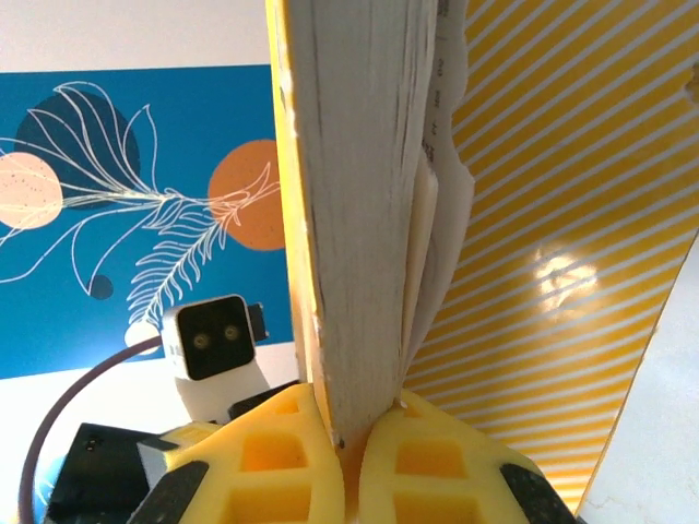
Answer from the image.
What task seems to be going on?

A gripper seems to be handling a book, perhaps picking it up or moving it.

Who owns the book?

Can't tell from the photo.

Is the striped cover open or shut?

It is open, swung away from the pages.

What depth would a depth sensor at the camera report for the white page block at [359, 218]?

roughly 6.0 cm

